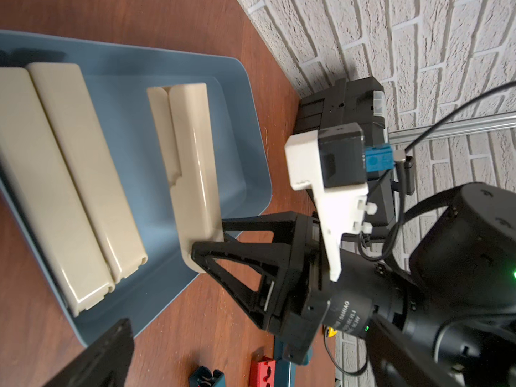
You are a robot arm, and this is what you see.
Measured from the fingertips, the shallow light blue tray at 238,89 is 294 mm away.
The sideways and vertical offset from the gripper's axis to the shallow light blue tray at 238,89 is 21 mm left and 51 mm up.
